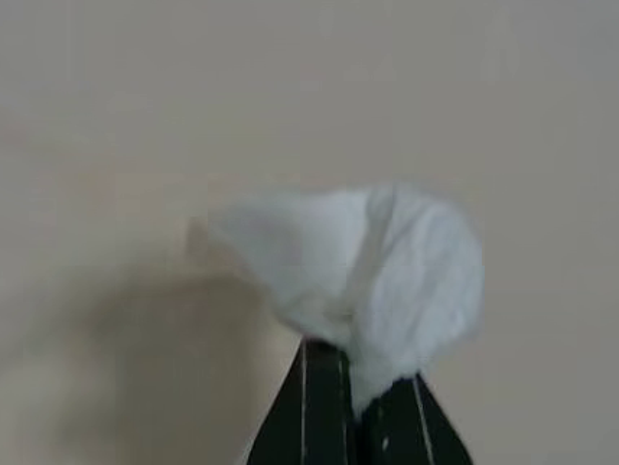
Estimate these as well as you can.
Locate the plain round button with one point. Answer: The camera can't see the plain round button from here.
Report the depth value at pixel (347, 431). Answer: It's roughly 7.3 cm from the lens.
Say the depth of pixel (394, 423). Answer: Its depth is about 7.5 cm.
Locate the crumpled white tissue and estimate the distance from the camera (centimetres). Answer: (364, 263), 9.5 cm
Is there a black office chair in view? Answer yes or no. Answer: no
